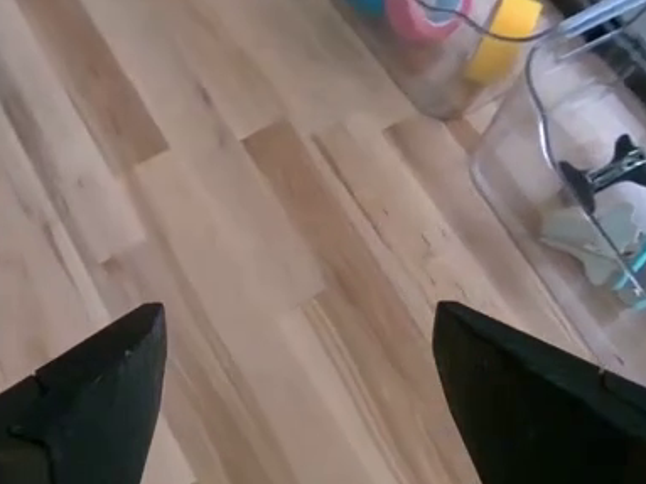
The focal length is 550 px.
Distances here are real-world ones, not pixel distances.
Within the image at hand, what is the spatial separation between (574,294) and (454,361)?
315mm

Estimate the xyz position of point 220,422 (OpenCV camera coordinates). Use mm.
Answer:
(-62, 108, 326)

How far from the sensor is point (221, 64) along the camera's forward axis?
39.7 cm

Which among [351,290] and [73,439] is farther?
[351,290]

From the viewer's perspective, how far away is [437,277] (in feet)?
1.23

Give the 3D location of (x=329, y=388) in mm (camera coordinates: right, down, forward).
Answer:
(3, 90, 342)

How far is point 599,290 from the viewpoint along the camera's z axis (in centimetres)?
38.7

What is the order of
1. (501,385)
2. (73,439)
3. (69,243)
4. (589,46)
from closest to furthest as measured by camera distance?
(73,439) → (501,385) → (69,243) → (589,46)

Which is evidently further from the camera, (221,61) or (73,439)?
(221,61)

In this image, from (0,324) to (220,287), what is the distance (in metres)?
0.14

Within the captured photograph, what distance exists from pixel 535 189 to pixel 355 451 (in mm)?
217

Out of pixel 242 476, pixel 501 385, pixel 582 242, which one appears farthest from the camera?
pixel 582 242

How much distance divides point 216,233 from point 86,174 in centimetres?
9.9

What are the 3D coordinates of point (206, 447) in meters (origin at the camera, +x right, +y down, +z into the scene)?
(-0.069, 0.121, 0.320)

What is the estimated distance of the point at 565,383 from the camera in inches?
3.00

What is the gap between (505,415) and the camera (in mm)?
87

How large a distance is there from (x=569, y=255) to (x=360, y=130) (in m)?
0.16

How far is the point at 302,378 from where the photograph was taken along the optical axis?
0.34 meters

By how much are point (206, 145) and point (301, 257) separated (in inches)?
4.03

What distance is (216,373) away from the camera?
333mm

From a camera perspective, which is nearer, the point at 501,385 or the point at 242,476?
the point at 501,385

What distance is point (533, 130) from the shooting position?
417 mm

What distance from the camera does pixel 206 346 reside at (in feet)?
1.11
